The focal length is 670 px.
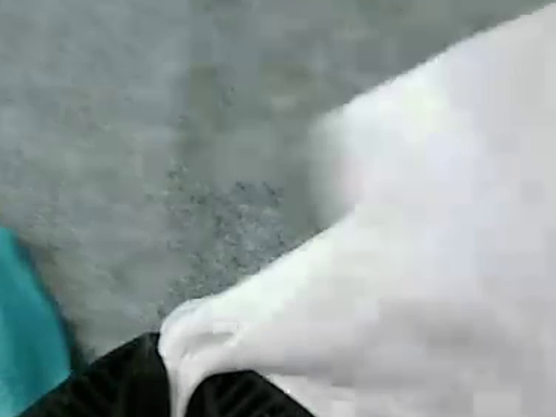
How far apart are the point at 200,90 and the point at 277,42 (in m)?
0.032

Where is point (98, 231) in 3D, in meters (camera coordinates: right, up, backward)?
(-0.065, -0.008, -0.238)

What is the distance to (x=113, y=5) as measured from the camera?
25.3cm

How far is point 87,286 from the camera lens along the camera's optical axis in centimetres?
23.5

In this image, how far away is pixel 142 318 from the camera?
230 millimetres

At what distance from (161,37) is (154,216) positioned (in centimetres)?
6.7

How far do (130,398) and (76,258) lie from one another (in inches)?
5.31

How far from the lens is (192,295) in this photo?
9.04 inches

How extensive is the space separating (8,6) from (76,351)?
138 mm

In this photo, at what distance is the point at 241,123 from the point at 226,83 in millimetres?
16

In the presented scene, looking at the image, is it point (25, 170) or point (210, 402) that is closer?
point (210, 402)

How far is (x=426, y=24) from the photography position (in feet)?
0.791

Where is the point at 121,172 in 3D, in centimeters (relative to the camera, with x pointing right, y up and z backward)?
(-5.7, 1.3, -24.1)

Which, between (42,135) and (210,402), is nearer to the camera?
(210,402)

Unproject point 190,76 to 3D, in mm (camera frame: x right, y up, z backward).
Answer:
(-32, 48, -244)

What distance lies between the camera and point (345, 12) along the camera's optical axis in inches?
9.58

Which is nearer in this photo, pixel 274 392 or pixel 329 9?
pixel 274 392

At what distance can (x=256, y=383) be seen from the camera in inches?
4.58

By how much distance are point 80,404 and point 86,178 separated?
0.150m

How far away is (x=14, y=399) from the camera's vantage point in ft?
0.703

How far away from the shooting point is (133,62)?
24.8 centimetres
